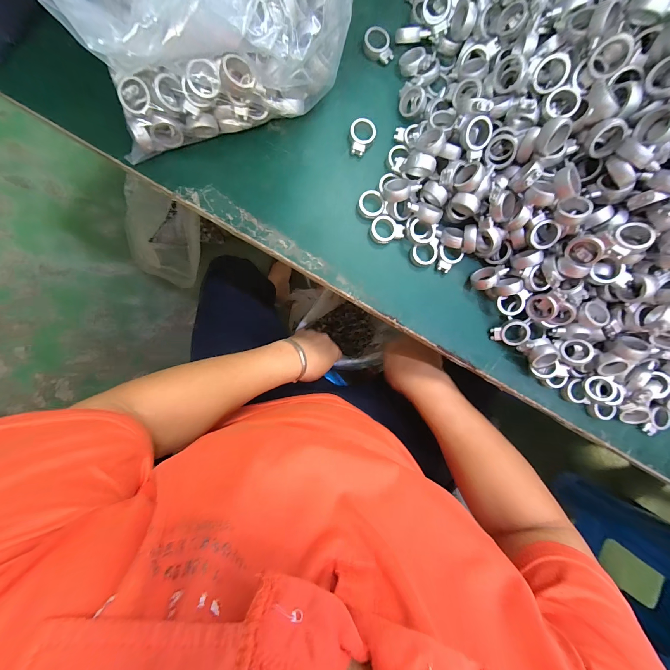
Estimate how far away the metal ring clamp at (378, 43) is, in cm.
29.2
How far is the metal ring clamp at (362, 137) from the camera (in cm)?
28.9
